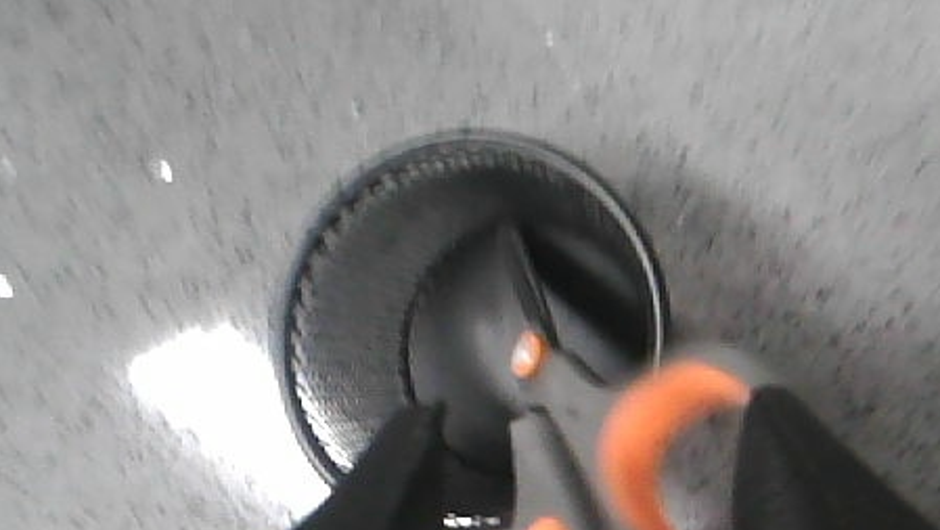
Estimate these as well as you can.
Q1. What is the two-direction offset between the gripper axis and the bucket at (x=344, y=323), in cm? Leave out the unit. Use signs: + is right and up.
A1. (-6.0, -4.6)

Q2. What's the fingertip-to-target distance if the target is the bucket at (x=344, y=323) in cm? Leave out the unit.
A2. 14.6

